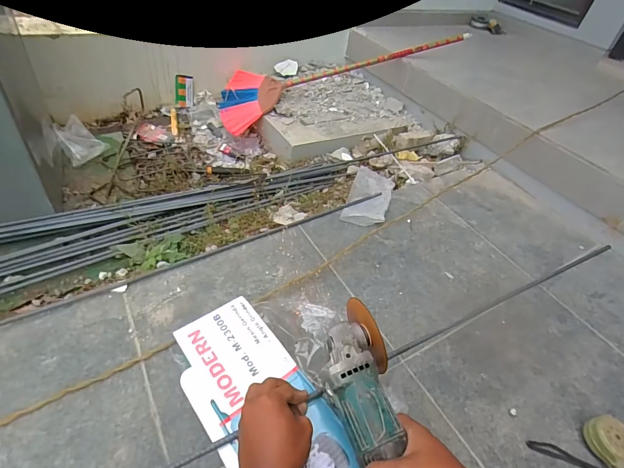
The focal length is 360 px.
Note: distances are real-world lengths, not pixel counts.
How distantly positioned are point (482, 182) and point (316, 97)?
0.640 meters

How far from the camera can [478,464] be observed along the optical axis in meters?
0.532

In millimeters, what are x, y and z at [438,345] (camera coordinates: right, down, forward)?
(237, 208, 665)

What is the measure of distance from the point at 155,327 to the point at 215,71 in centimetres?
100.2

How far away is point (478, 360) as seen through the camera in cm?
64.8

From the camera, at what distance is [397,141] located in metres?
1.168

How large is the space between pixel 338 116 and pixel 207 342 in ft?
3.022

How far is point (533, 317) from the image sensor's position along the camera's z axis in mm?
727

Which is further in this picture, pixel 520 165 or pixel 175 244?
pixel 520 165

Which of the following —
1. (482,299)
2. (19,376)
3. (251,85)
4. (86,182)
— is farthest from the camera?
(251,85)

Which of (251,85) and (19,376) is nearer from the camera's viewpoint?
(19,376)

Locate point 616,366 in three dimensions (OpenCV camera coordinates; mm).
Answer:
(563, 245, 658)

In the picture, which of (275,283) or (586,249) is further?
(586,249)

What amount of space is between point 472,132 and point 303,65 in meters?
0.705

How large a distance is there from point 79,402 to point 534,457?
0.701m

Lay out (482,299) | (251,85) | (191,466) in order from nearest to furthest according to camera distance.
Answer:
(191,466), (482,299), (251,85)

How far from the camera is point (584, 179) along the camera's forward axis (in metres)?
0.879

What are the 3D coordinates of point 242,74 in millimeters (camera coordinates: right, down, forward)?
(-254, -583, 1302)

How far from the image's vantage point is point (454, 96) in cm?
113.6

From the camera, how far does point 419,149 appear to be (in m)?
1.225

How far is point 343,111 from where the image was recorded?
1235 millimetres

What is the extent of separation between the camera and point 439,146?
3.821ft

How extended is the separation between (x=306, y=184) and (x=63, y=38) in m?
0.807
